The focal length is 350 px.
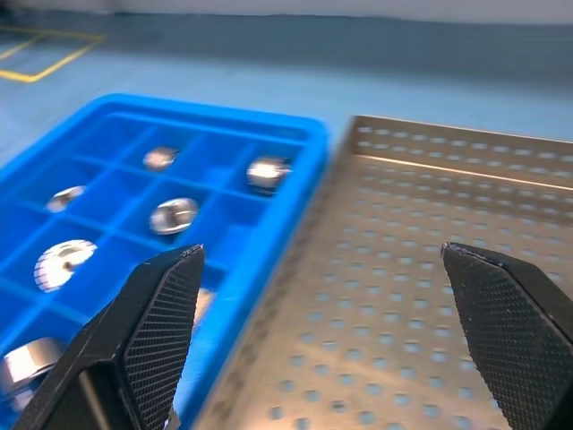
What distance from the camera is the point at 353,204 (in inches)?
11.70

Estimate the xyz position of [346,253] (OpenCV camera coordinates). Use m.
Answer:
(0.048, 0.030, 0.265)

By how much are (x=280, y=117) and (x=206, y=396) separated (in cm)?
20.5

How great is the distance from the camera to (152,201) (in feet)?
0.934

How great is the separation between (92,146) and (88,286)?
6.54 inches

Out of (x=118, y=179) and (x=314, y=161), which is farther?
(x=118, y=179)

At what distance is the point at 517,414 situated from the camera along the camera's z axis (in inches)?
2.75

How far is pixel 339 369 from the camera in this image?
21.1 cm

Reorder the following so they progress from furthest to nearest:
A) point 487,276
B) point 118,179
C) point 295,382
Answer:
point 118,179 > point 295,382 > point 487,276

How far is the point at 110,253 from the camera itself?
25.9 cm

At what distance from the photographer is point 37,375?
0.189 metres

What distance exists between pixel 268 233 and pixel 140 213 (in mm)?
119

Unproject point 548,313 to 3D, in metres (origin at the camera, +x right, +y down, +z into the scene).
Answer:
(0.048, 0.018, 0.063)

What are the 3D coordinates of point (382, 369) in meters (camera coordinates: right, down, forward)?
(0.059, 0.092, 0.208)

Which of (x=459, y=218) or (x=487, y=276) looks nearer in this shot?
(x=487, y=276)

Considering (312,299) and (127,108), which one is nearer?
(312,299)

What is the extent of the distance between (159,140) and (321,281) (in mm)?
212

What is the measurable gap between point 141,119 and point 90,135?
0.053 m

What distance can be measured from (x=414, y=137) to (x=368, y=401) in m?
0.215

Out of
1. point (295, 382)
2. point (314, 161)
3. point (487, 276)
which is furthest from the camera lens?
point (314, 161)

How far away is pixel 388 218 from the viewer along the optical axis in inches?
11.16

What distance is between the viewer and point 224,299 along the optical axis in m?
0.190

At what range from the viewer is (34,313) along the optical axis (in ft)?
0.705
